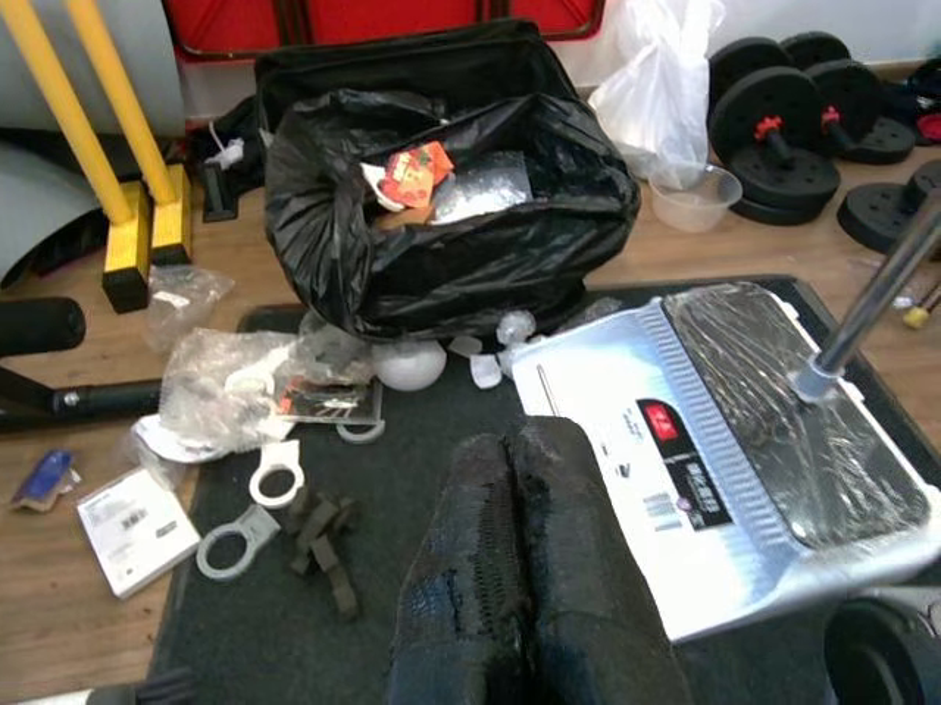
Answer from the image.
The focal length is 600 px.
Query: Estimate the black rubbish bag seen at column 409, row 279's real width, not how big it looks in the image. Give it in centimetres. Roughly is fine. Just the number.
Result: 47
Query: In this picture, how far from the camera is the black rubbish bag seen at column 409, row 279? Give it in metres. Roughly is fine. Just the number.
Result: 0.77
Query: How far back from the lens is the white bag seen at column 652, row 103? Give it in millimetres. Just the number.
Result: 1151
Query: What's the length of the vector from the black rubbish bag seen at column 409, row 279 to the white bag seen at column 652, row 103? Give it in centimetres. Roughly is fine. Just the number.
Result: 69
